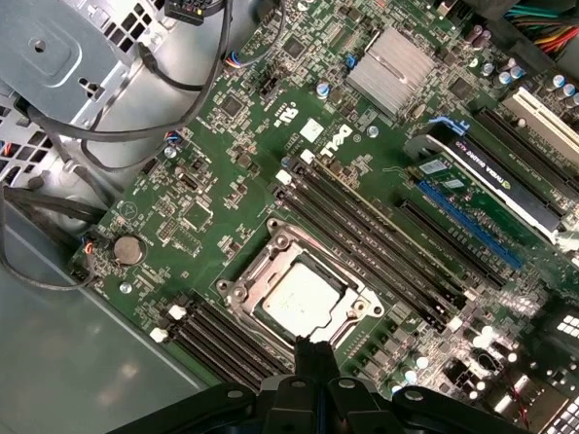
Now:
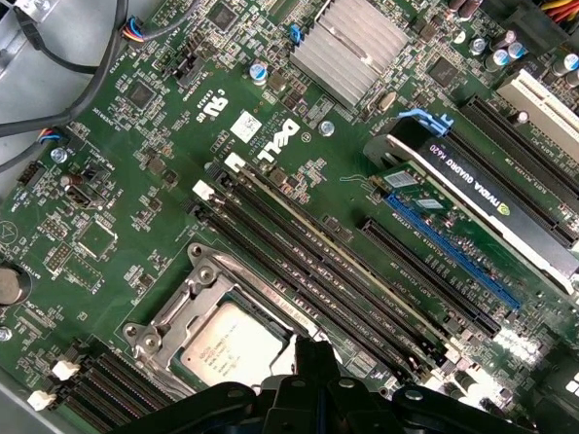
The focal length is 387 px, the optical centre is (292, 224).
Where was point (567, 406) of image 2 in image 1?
[558, 341]
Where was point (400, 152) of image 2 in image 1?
[434, 146]
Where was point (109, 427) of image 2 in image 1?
[206, 360]
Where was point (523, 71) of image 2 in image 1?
[521, 88]
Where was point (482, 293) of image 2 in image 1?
[492, 257]
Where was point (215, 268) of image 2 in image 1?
[289, 236]
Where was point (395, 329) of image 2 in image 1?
[425, 285]
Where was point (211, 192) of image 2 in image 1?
[289, 179]
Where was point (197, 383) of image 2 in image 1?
[274, 325]
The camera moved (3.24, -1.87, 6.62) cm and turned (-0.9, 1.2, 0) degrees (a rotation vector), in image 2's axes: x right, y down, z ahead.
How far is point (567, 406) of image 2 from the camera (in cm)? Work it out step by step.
In image 1: (558, 341)
Lens distortion: small
Corrected for the turn = (558, 341) rotated by (0.9, -1.2, 0) degrees = (545, 333)
Parallax in y = 333 - 406 = -73 px
Pixels from centre = 333 - 224 = 109 px
Depth = (focal length × move down - pixels from centre × move ahead) / parallax = (387 × (-1.87) - 109 × 6.62) / (-73) = (-723.69 - 721.58) / (-73) = -1445.27 / (-73) = 19.8 cm
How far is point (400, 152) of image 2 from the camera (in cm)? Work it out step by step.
In image 1: (434, 146)
Lens distortion: small
Corrected for the turn = (434, 146) rotated by (0.9, -1.2, 0) degrees = (425, 140)
Parallax in x = 425 - 400 = 25 px
Pixels from centre = 425 - 292 = 133 px
Depth = (focal length × move right - pixels from centre × move ahead) / parallax = (387 × 3.24 - 133 × 6.62) / 25 = (1253.88 - 880.46) / 25 = 373.42 / 25 = 14.9 cm
